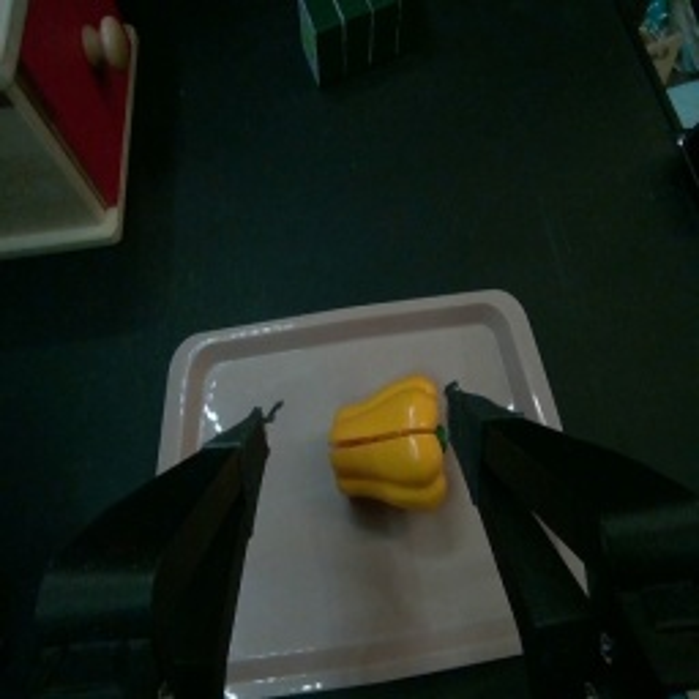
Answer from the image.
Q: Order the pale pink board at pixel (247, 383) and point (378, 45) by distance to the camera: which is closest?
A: the pale pink board at pixel (247, 383)
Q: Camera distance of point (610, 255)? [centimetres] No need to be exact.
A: 28 centimetres
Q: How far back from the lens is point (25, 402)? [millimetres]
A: 256 millimetres
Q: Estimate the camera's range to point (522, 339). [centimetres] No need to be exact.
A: 25 centimetres
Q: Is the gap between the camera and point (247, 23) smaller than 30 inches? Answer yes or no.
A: yes
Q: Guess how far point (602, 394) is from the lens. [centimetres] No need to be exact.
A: 26 centimetres
